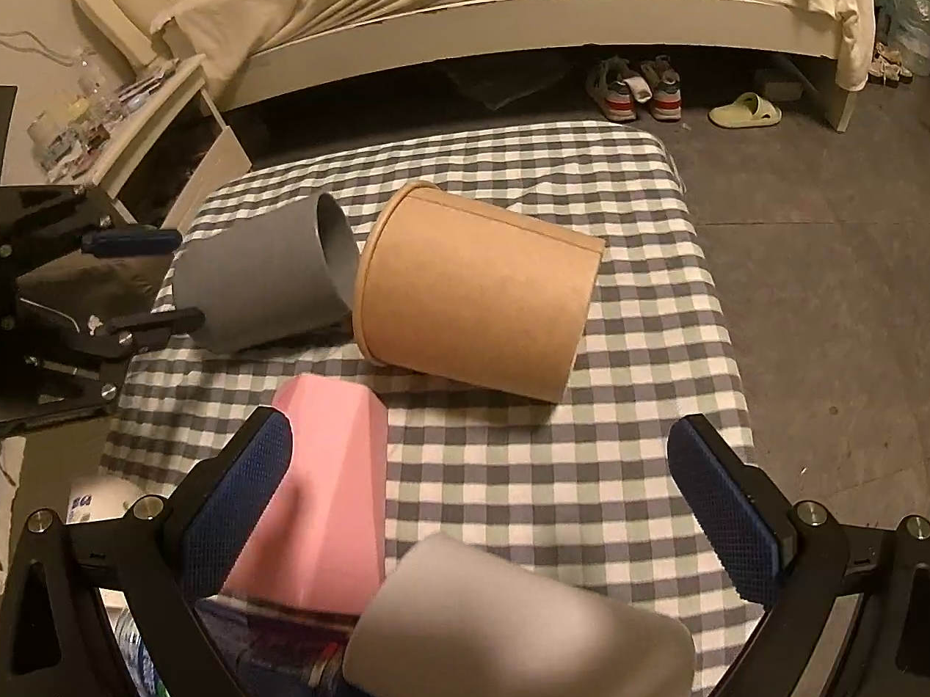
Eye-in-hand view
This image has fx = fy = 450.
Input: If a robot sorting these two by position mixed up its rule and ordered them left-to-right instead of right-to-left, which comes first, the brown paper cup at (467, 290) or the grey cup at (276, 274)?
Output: the grey cup
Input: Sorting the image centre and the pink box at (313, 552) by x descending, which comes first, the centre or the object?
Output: the centre
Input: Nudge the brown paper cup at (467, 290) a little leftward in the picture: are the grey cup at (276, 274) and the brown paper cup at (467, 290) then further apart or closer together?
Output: closer together
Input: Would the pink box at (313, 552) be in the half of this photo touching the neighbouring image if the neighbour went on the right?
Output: no
